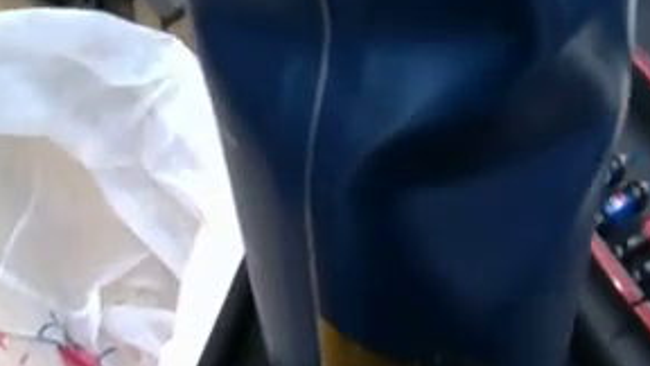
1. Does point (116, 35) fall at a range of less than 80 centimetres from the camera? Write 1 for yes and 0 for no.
1
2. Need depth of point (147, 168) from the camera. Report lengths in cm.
45.5 centimetres or so.
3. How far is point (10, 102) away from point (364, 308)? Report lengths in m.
I'd say 0.402 metres.
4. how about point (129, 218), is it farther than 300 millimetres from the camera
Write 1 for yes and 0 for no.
1
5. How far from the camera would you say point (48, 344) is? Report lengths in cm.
Somewhere near 38.4 centimetres.
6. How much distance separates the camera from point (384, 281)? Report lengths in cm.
Roughly 5.4 centimetres from the viewpoint.
